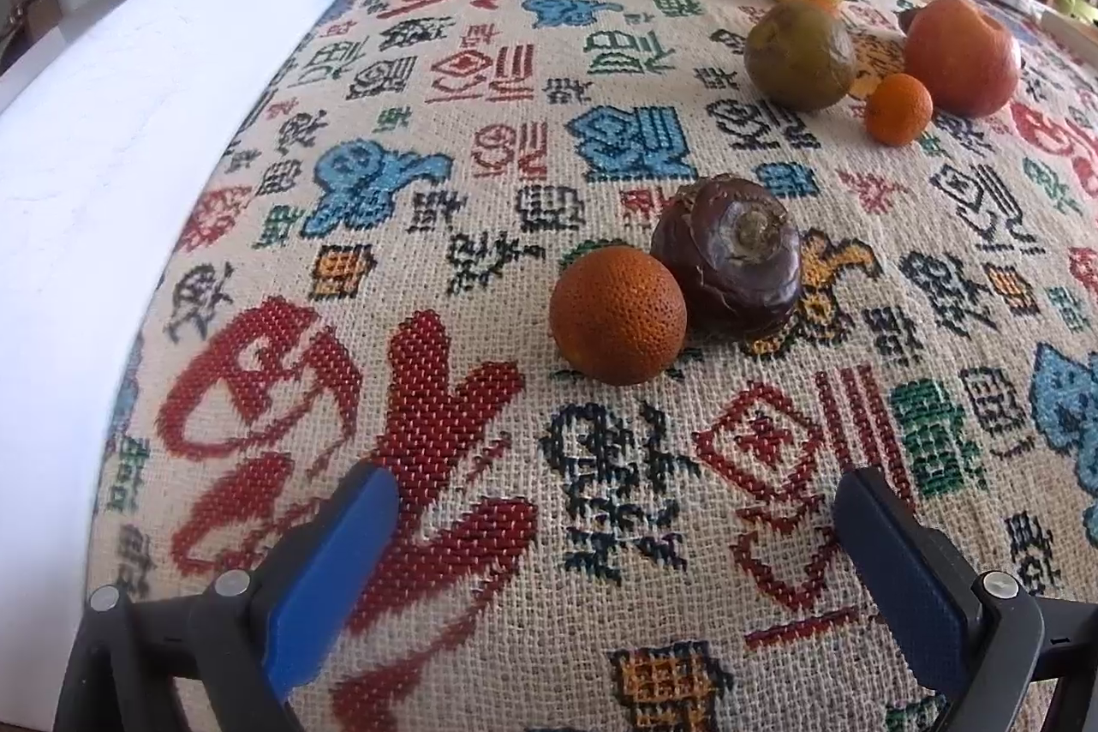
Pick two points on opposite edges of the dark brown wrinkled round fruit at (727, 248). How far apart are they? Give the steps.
Real span: about 4.3 cm
Edges: (693, 183), (773, 332)
Span in pixels = sqrt((773 - 693)^2 + (332 - 183)^2) = 169 px
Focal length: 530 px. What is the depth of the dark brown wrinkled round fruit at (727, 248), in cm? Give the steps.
Distance from the camera = focal length * real span / span in pixels = 530 * 4.3 / 169 = 13.5 cm
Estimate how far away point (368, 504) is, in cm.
9.4
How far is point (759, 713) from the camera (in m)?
0.083
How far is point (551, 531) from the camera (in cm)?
10.8
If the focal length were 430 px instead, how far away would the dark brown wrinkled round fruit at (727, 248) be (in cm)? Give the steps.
Distance from the camera = focal length * real span / span in pixels = 430 * 4.3 / 169 = 10.9 cm
